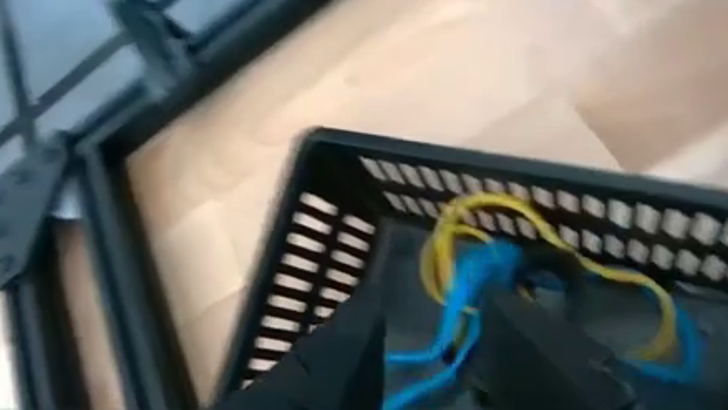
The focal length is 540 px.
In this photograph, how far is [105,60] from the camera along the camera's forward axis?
164.0 cm

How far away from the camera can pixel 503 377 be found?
89mm

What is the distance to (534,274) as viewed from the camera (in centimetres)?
17.0

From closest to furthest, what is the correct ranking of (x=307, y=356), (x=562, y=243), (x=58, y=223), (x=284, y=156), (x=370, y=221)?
(x=307, y=356) < (x=562, y=243) < (x=370, y=221) < (x=284, y=156) < (x=58, y=223)

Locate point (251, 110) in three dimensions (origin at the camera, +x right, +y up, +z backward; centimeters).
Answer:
(-5.3, 4.5, -25.7)

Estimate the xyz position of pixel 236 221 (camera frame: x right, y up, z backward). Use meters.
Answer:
(-0.057, -0.008, -0.243)

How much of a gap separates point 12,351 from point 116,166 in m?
0.097

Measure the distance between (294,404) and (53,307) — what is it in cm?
24.4

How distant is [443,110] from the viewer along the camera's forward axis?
218 mm

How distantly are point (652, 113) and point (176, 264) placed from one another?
0.680ft

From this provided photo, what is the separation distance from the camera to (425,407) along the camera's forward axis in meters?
0.183

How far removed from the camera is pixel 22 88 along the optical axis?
5.807 ft

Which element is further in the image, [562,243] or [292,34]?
[292,34]

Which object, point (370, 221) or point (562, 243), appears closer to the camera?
point (562, 243)

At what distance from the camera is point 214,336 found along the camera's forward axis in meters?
0.230

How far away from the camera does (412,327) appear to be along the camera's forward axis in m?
0.194

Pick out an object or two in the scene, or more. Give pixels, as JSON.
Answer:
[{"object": "small black mesh tray", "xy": [310, 261]}]

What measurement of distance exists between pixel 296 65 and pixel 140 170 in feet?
0.318
